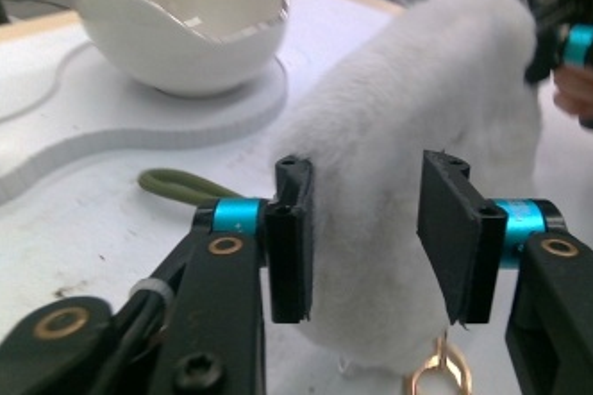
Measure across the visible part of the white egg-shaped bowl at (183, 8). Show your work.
True size: about 12.1 cm
Edges: (86, 31), (283, 31)
Size in the image = 283 - 86 = 197 px
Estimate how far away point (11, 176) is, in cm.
20.4
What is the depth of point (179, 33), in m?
0.219
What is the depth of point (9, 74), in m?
0.278
